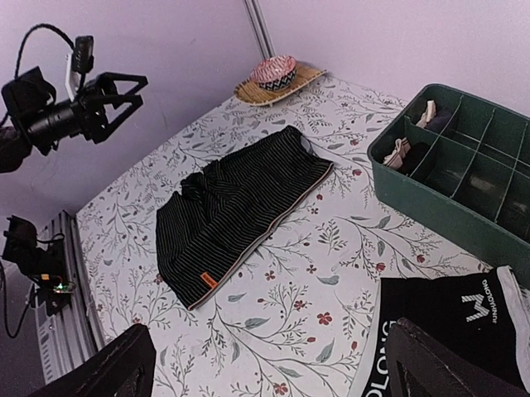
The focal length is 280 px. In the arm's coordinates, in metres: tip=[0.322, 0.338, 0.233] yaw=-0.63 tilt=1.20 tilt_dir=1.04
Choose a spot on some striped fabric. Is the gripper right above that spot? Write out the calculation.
Striped fabric: at (230, 204)
Where the gripper would land: (327, 382)
Gap right in the picture: about -0.113 m
Gap up in the picture: about 0.262 m
Picture right, in the arm's axes = (cos(yaw), sin(yaw)) = (cos(-0.63), sin(-0.63)) = (0.808, -0.589)
Picture up, in the arm's axes = (-sin(yaw), cos(yaw)) = (0.589, 0.808)
Move = gap right * picture right + gap up * picture up = -0.113 * (0.808, -0.589) + 0.262 * (0.589, 0.808) = (0.063, 0.278) m
Target = tip + move = (0.322, 0.338) + (0.063, 0.278) = (0.385, 0.616) m
Distance to move = sqrt(0.063^2 + 0.278^2) = 0.285 m
Lined up (within 0.02 m)? 0.285 >= 0.02, so no
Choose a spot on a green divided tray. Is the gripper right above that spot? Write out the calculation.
Green divided tray: at (468, 189)
Where the gripper would land: (327, 382)
Gap right in the picture: about 0.236 m
Gap up in the picture: about 0.198 m
Picture right, in the arm's axes = (cos(yaw), sin(yaw)) = (cos(-0.63), sin(-0.63)) = (0.808, -0.589)
Picture up, in the arm's axes = (-sin(yaw), cos(yaw)) = (0.589, 0.808)
Move = gap right * picture right + gap up * picture up = 0.236 * (0.808, -0.589) + 0.198 * (0.589, 0.808) = (0.307, 0.021) m
Target = tip + move = (0.322, 0.338) + (0.307, 0.021) = (0.629, 0.359) m
Distance to move = sqrt(0.307^2 + 0.021^2) = 0.308 m
Lined up (within 0.02 m)? 0.308 >= 0.02, so no
